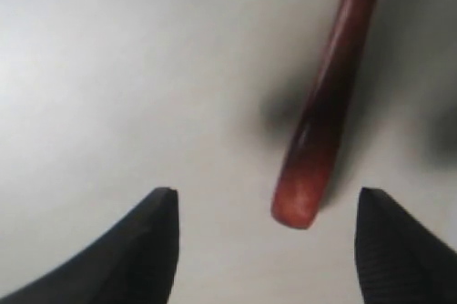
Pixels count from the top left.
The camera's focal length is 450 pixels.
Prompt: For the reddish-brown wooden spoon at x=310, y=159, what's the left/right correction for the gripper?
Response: 0.4 in right

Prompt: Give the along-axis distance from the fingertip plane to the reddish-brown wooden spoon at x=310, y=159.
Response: 0.4 in

